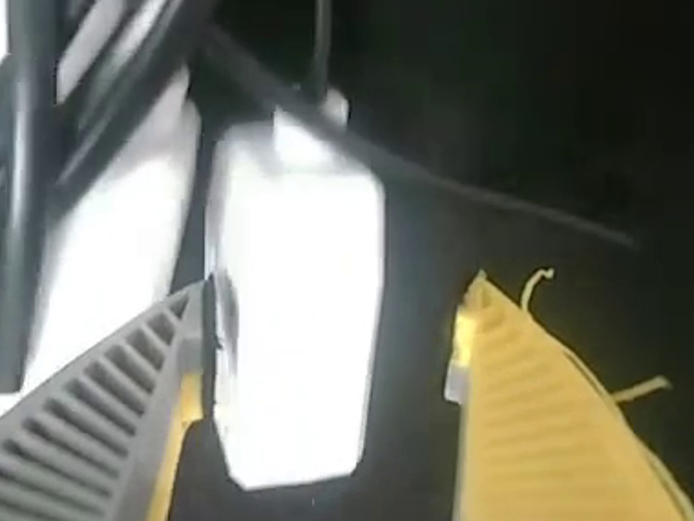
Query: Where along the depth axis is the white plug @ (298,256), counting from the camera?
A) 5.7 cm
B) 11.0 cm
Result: B) 11.0 cm
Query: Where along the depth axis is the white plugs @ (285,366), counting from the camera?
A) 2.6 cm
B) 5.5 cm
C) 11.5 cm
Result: C) 11.5 cm
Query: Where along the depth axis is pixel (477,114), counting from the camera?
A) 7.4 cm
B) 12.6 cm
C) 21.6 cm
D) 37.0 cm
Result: B) 12.6 cm
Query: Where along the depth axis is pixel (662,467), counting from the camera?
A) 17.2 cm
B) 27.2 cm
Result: A) 17.2 cm
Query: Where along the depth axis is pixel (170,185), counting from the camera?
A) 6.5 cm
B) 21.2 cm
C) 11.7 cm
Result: C) 11.7 cm
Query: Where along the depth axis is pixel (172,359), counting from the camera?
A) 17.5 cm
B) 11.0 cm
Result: B) 11.0 cm
